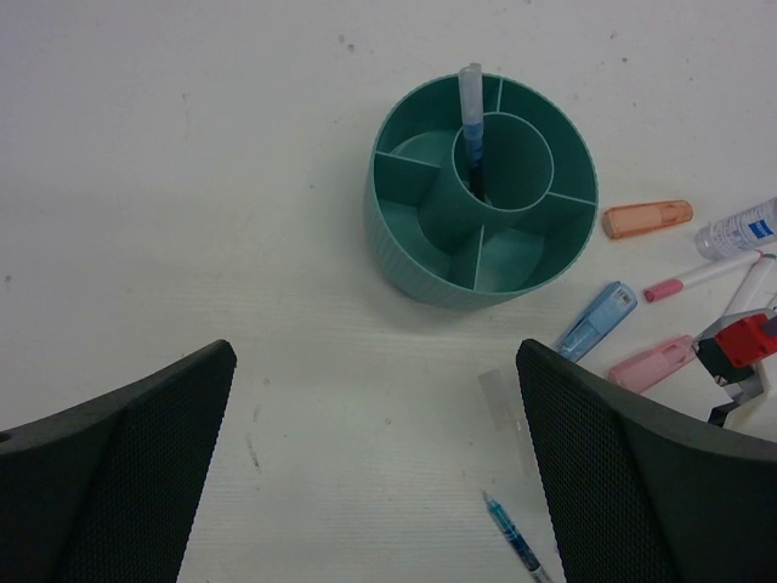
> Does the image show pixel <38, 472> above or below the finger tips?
Below
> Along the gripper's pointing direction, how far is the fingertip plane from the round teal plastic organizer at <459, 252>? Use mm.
159 millimeters
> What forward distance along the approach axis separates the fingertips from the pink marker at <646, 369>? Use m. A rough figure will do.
0.12 meters
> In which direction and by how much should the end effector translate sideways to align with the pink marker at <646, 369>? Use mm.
Right 210 millimeters
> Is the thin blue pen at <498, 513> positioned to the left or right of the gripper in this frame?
Right
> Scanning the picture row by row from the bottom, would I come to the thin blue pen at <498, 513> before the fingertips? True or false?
True
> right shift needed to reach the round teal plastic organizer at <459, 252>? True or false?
True
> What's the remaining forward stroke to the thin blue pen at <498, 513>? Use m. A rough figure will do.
0.03 meters
